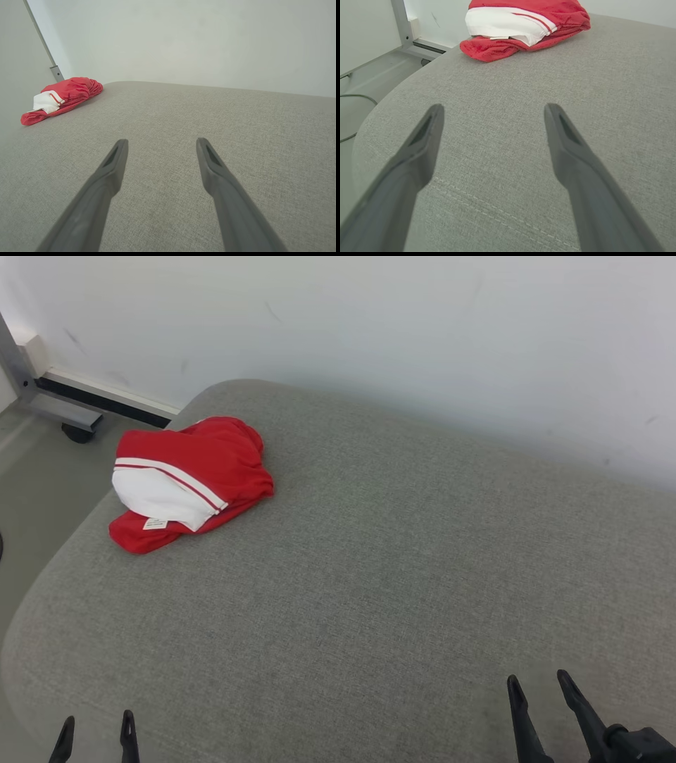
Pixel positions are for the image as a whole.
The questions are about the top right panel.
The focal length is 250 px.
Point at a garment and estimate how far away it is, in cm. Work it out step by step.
Pixel: (532, 19)
Endpoints: (469, 30), (589, 19)
Span in the image = √((589 - 469)² + (30 - 19)²) = 121 px
True span ≈ 18.4 cm
Depth = focal length · true span / span in the image = 250 · 18.4 / 121 = 38.0 cm
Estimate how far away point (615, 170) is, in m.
0.222
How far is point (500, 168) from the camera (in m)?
0.238
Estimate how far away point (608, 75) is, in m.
0.315
